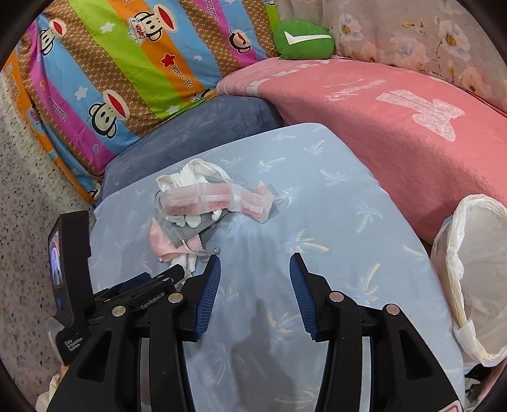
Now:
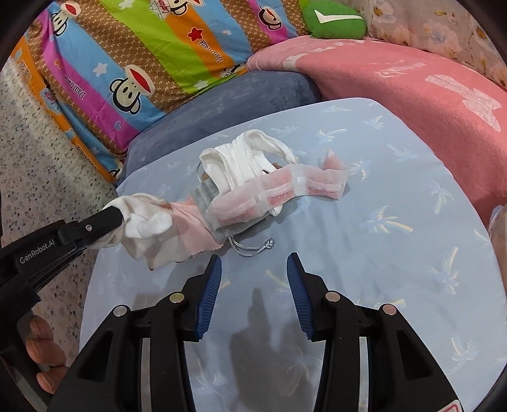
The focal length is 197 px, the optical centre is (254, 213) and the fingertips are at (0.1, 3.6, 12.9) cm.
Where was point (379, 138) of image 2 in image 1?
[315, 163]
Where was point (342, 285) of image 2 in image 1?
[256, 296]
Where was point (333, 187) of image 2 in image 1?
[256, 208]
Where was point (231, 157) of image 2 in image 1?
[180, 181]
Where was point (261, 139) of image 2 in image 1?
[201, 165]
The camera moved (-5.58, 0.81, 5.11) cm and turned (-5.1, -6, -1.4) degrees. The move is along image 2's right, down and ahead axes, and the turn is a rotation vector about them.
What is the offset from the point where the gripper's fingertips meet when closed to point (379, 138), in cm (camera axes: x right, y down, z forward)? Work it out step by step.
Same point in image 1: (315, 163)
Lens distortion: too large to triangulate
Estimated depth ≈ 23.9 cm
Right of the camera ≈ 19.0 cm
Down from the camera ≈ -11.4 cm
Offset = (right, down, depth) - fingertips = (19.0, -11.4, 23.9) - (0.1, 3.6, 12.9) = (18.9, -15.0, 11.0) cm
Would the fingertips close on that exact spot? no
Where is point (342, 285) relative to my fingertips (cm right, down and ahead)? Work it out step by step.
Same point in image 1: (256, 296)
Lens distortion: too large to triangulate
Estimated depth ≈ 15.5 cm
Right of the camera ≈ 7.8 cm
Down from the camera ≈ 6.4 cm
Offset = (right, down, depth) - fingertips = (7.8, 6.4, 15.5) - (0.1, 3.6, 12.9) = (7.7, 2.8, 2.6) cm
Would the fingertips close on that exact spot? no
